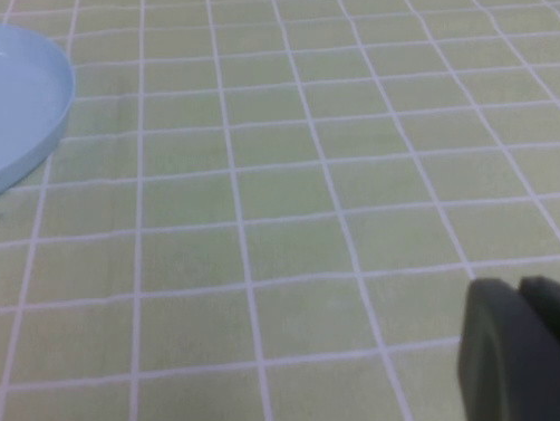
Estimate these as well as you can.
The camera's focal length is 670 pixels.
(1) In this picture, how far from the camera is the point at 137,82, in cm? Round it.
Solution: 45 cm or so.
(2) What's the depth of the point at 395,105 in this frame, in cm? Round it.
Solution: Approximately 43 cm.
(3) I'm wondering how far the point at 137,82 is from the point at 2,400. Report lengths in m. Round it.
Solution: About 0.24 m.
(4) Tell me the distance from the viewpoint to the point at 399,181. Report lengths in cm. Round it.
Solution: Depth: 37 cm.
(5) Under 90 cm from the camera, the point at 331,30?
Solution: Yes.
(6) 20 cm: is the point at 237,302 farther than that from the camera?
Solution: Yes.
